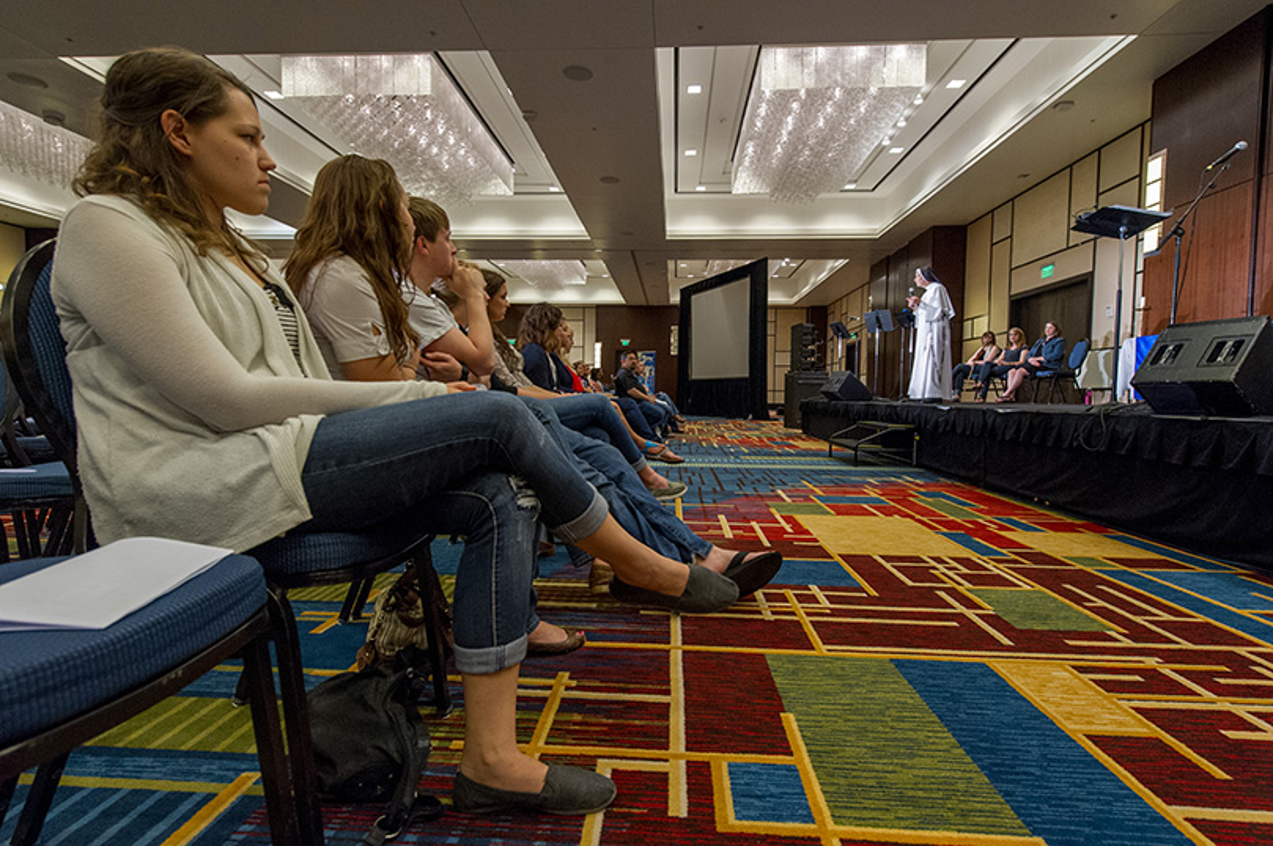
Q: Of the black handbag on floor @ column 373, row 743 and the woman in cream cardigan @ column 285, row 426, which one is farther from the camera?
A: The black handbag on floor.
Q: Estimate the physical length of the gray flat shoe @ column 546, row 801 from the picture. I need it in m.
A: 0.254m.
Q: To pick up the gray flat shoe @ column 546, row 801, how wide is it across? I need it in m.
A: 0.074m.
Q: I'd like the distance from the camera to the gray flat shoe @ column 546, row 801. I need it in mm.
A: 1102mm.
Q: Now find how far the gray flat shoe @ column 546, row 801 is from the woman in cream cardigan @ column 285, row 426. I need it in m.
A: 0.682m.
